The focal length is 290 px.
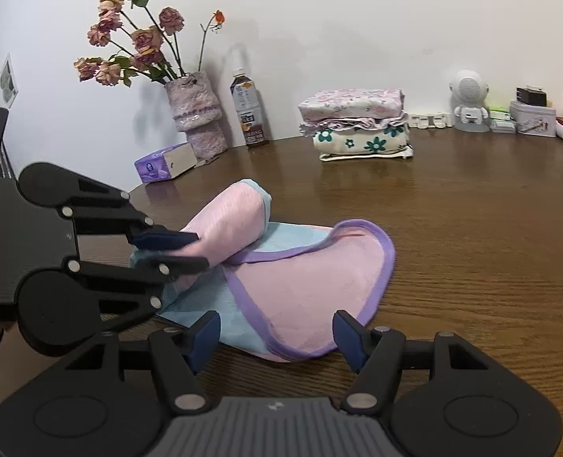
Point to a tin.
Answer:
[532, 117]

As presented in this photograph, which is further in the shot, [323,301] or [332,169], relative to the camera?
[332,169]

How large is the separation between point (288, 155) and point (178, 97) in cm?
35.0

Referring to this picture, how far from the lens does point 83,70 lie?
600mm

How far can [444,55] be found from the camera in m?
0.489

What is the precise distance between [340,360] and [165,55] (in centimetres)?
83.1

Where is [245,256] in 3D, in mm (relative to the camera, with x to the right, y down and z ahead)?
(-33, 26, 269)

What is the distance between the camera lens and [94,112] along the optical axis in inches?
39.46

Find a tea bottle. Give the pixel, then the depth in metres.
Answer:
(249,112), 0.685 metres

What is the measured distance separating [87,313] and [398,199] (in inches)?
12.08

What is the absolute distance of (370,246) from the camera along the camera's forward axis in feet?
0.798

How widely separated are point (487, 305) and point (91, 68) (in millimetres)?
957

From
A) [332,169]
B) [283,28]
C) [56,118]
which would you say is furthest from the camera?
[56,118]

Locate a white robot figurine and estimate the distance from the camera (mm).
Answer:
(469,100), 467 mm

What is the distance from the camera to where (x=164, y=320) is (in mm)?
226

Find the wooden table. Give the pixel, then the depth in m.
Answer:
(474,231), 0.226 m

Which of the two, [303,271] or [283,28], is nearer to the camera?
[303,271]

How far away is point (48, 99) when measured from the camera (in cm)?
109.4

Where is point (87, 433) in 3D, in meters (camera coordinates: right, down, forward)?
(-0.036, 0.037, 0.035)

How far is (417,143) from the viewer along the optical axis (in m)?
0.472

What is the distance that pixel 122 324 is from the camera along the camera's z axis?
0.126 metres

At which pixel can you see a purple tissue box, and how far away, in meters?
(166, 161), 0.633 meters
